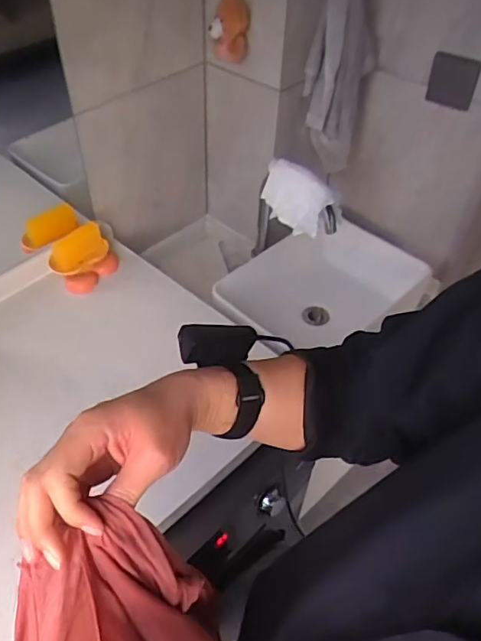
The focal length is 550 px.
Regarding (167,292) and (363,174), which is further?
(363,174)

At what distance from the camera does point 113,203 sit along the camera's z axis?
47.09 inches

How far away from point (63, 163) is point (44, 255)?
22.04 inches

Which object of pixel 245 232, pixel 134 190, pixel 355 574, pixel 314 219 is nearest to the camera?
pixel 355 574

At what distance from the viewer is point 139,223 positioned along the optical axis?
4.209 ft

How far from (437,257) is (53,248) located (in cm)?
83.7

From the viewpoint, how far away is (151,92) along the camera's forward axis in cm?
114.0

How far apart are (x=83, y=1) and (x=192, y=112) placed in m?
0.407

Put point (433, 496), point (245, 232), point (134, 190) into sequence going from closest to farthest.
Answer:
point (433, 496) → point (134, 190) → point (245, 232)

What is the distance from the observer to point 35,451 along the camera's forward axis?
2.730ft

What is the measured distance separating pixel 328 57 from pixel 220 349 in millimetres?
833

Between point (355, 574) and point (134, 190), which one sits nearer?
point (355, 574)

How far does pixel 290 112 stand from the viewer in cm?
118.1

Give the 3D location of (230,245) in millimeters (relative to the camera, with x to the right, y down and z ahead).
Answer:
(-29, -192, 1417)

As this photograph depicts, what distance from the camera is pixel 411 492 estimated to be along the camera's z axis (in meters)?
0.384

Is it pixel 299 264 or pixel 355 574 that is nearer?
pixel 355 574

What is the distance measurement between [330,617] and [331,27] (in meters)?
1.030

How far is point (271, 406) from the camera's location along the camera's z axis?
483mm

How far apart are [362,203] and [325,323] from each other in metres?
0.281

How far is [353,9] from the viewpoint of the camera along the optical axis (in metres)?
1.090

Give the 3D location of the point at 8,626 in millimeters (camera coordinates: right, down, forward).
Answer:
(-296, 391, 653)

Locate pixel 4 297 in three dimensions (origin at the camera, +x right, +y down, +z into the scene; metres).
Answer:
(-0.470, -0.046, 1.049)

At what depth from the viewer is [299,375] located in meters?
0.495
